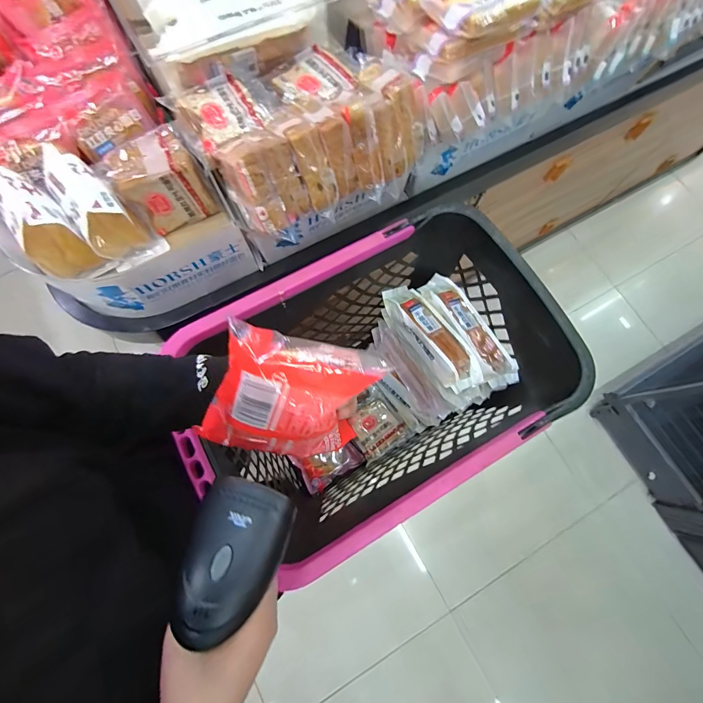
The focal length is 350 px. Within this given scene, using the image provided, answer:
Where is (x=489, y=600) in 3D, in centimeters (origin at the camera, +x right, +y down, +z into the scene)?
(45.3, 81.8, 116.0)

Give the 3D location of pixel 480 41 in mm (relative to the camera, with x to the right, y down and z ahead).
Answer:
(158, -381, 433)

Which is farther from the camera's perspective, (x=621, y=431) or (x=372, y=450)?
(x=621, y=431)

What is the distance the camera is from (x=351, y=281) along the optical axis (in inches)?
23.90

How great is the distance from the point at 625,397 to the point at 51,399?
54.89 inches

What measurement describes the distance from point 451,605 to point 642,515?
0.712 meters

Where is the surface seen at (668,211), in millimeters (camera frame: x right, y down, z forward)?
(1538, -681, 1713)

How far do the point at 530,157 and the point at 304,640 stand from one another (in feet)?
4.850

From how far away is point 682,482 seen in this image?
1088 mm

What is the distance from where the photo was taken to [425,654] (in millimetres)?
1161

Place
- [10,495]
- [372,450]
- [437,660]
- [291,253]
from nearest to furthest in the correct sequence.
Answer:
1. [10,495]
2. [291,253]
3. [372,450]
4. [437,660]

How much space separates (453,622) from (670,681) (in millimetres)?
744

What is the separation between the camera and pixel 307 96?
47.4 cm

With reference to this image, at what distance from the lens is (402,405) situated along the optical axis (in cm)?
84.3

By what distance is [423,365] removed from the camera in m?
0.697

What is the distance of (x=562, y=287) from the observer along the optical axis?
1.471 m

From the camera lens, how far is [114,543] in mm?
259

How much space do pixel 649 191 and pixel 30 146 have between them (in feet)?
7.298

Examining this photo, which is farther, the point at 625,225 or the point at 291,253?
the point at 625,225

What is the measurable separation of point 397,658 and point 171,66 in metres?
1.635

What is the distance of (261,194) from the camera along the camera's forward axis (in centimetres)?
44.0

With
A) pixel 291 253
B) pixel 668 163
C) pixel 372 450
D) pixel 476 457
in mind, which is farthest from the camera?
pixel 668 163

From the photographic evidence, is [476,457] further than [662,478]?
No
